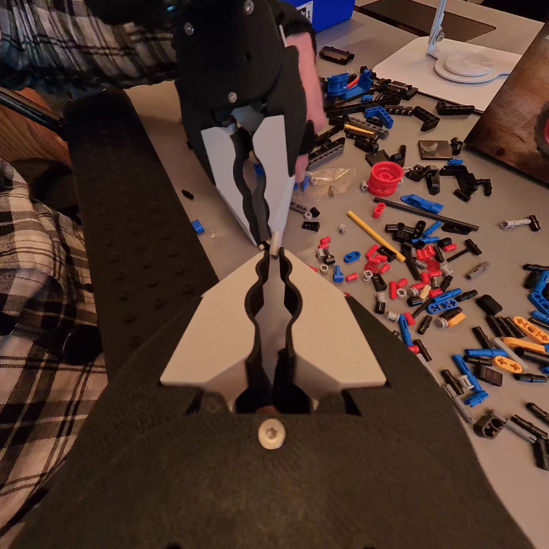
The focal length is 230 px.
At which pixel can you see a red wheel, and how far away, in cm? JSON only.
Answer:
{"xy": [384, 178], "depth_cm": 24.3}

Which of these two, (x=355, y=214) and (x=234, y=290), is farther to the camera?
(x=355, y=214)

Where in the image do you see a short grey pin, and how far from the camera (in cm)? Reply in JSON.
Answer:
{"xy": [275, 242], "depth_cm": 15.3}

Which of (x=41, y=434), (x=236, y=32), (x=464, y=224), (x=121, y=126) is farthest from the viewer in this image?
(x=121, y=126)

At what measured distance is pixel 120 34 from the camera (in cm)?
21.0

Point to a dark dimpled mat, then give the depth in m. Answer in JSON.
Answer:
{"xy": [133, 208], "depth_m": 0.242}

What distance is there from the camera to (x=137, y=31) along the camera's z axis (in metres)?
0.21

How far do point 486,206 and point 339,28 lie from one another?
487mm

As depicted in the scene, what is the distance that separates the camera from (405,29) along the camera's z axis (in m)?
0.45

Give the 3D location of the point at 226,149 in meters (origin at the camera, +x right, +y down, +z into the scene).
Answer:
(-0.038, -0.099, 0.183)

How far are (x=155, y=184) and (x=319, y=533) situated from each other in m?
0.30

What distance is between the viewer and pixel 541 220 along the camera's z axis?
0.710 ft

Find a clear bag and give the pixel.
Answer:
(329, 178)

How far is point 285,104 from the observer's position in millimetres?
158

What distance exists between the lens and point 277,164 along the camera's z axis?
178mm

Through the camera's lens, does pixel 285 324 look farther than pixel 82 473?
Yes

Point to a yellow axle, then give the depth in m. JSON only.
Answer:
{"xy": [375, 236], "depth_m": 0.220}

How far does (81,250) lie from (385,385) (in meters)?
0.30

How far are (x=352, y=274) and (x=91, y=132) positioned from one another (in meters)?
0.39

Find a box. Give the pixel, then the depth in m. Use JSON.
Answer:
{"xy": [511, 119], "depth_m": 0.224}

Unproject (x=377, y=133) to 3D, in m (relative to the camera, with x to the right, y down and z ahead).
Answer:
(0.130, -0.178, 0.290)

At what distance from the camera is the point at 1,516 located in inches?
5.95

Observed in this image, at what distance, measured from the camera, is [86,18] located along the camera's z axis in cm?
20.9
